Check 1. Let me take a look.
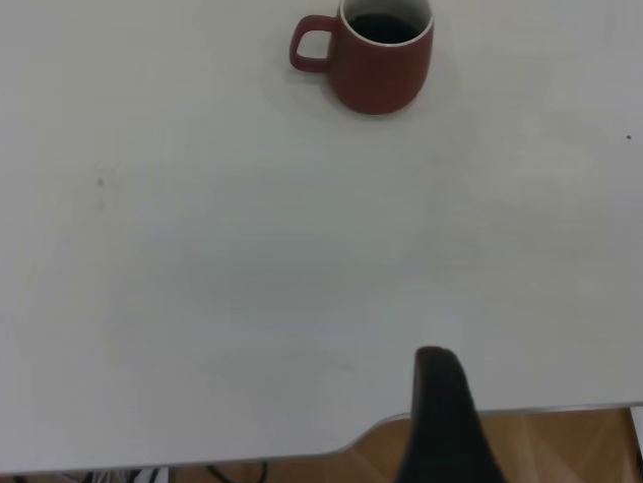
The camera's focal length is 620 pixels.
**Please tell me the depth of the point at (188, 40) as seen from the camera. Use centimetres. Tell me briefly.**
Roughly 61.3 centimeters.

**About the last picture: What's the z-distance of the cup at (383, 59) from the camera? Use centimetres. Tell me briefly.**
It's about 51.4 centimeters away.

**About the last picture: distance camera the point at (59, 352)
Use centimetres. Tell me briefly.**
I'd say 46.8 centimeters.

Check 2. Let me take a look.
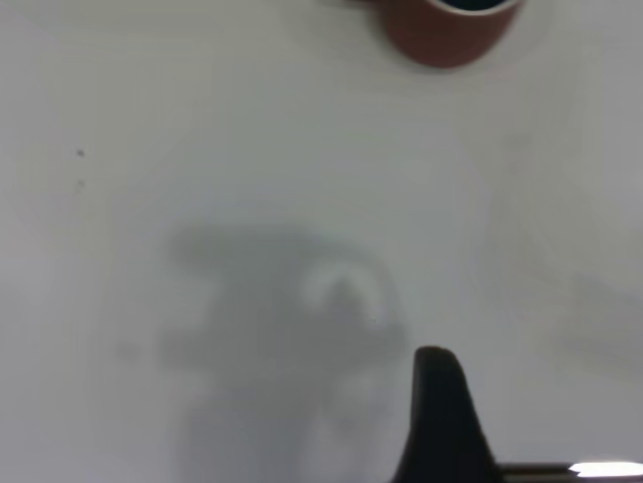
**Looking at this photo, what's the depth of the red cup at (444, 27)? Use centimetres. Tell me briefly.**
Looks like 37.4 centimeters.

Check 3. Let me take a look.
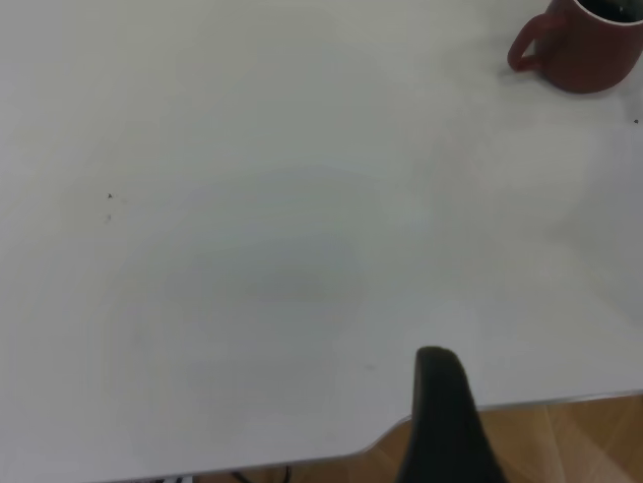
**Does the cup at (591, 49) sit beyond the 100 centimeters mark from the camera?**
no

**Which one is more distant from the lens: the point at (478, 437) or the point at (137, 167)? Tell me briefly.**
It's the point at (137, 167).

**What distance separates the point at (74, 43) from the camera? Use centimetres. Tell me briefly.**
62.0 centimeters from the camera.

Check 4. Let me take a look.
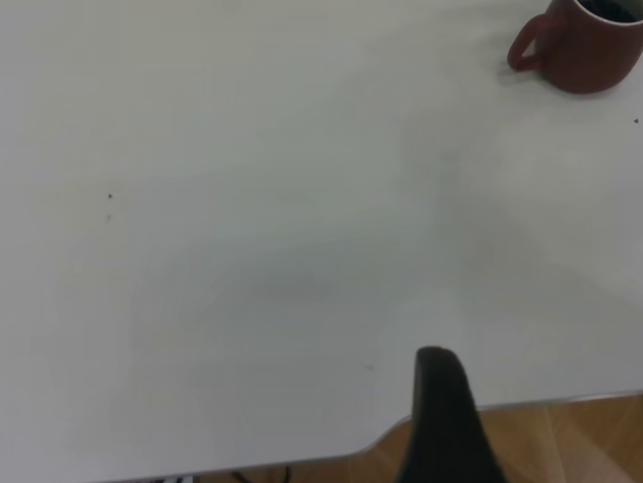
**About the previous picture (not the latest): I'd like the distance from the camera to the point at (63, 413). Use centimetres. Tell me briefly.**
45.6 centimeters from the camera.

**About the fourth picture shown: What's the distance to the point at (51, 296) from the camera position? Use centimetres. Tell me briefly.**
The camera is 49.8 centimeters from the point at (51, 296).

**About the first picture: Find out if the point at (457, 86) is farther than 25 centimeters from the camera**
yes

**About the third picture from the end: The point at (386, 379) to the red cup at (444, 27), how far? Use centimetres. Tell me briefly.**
That's roughly 23.1 centimeters.

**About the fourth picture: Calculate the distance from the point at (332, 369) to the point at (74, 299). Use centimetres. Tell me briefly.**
21.1 centimeters or so.

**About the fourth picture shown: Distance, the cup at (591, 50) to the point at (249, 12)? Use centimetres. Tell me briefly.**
32.8 centimeters or so.

